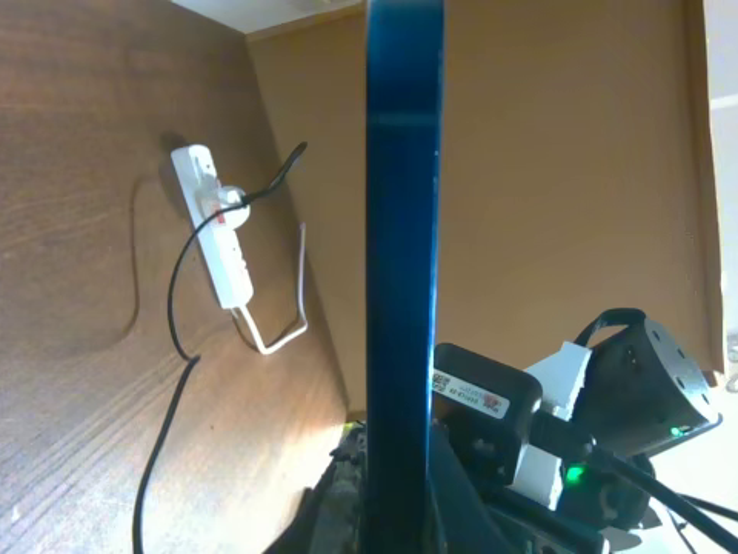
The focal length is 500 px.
pixel (x=168, y=79) distance to camera (millimeters)	637
pixel (x=728, y=463) depth from viewpoint (millimeters)	2664
lens-to-pixel (x=349, y=348) distance (millimeters)	1096
pixel (x=262, y=413) vs pixel (x=400, y=48) depth delta (millimeters)	646
pixel (x=657, y=314) distance from pixel (x=400, y=48) (millimeters)	1050
viewer distance to pixel (x=657, y=314) (millimeters)	940
